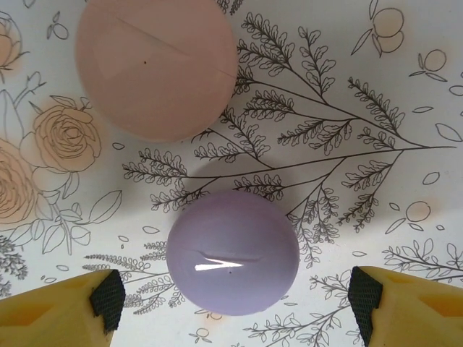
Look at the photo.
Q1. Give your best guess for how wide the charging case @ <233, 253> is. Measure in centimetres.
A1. 5.0

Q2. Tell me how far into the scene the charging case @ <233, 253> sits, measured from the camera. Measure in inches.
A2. 3.9

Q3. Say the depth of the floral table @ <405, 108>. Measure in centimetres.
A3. 9.8

